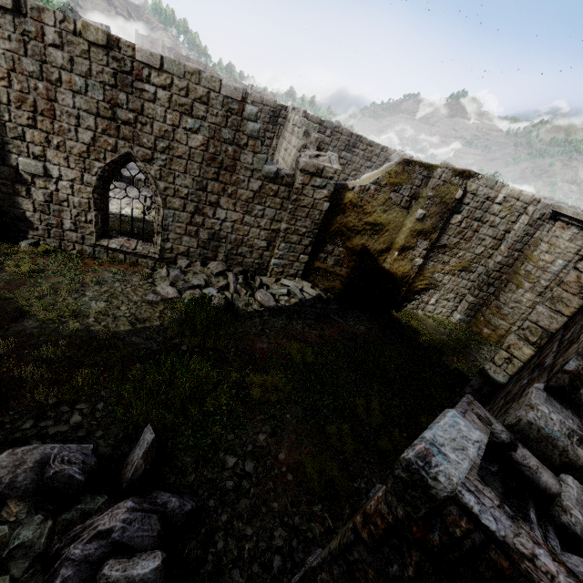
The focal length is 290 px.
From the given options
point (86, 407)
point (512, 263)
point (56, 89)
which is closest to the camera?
point (86, 407)

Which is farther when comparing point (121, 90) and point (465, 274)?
point (465, 274)

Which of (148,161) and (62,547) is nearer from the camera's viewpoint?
(62,547)

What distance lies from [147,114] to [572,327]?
10.6 metres

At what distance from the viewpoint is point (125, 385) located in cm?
600

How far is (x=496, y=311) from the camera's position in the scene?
43.8 ft

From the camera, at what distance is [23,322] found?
22.6ft

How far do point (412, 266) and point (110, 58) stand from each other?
1193 centimetres

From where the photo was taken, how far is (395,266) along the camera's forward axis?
1206 cm

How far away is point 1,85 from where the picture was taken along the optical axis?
7547 millimetres

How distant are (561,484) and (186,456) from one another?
5.28 meters

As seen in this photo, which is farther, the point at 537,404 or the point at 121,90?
the point at 121,90

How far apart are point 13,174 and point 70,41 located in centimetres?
411

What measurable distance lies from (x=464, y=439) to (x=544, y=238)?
1449 cm

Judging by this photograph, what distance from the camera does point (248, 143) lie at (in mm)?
9086

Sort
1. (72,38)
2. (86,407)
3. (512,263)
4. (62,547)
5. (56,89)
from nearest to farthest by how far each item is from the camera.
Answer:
(62,547), (86,407), (72,38), (56,89), (512,263)

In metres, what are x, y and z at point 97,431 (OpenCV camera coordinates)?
(-3.46, 2.49, 5.19)

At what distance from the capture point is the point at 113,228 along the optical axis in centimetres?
1243

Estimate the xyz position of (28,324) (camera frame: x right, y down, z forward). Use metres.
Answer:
(-6.21, 0.79, 6.88)

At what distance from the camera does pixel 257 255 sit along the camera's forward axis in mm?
11234

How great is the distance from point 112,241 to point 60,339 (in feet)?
14.9

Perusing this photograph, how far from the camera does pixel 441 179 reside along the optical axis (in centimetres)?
1037

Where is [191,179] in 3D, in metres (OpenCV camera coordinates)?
(-3.24, -3.62, 9.46)
